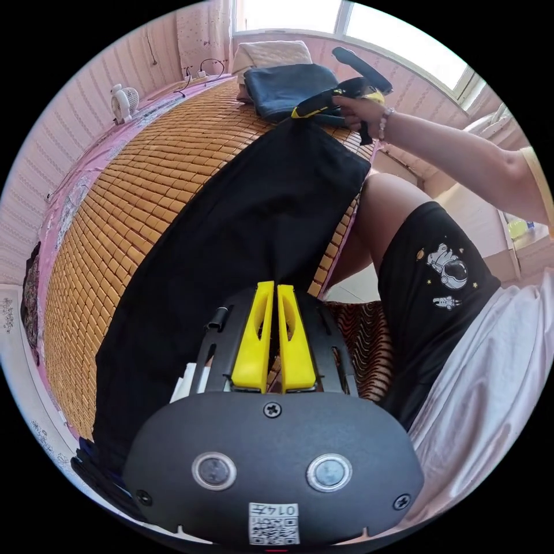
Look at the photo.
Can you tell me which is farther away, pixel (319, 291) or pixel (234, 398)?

Pixel (319, 291) is the farther one.

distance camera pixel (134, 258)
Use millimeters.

That's 244 millimeters.

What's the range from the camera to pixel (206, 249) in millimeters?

I'd say 242 millimeters.

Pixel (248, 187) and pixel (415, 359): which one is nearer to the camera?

The nearer one is pixel (415, 359).

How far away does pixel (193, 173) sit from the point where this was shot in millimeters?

That's 279 millimeters.

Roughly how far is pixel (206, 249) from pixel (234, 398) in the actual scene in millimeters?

Estimated: 238 millimeters.

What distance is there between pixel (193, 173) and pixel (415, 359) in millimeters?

I'd say 538 millimeters.

